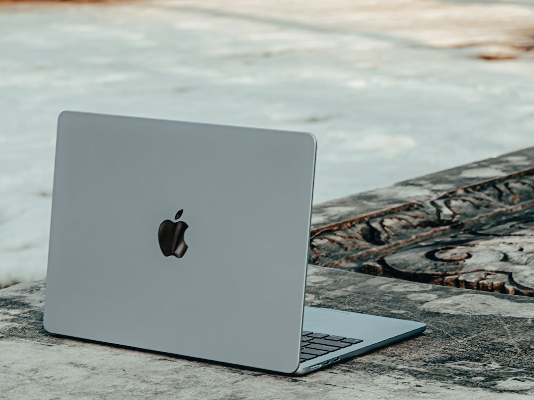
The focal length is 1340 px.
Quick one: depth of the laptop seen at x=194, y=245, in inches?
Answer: ~45.8 inches.
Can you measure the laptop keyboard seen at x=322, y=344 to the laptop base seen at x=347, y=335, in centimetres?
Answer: ~4.2 centimetres.
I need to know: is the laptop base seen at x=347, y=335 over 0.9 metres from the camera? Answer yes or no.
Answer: Yes.
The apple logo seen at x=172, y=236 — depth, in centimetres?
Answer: ~117.0 centimetres.
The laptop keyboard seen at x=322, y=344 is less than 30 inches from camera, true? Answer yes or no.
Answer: No.
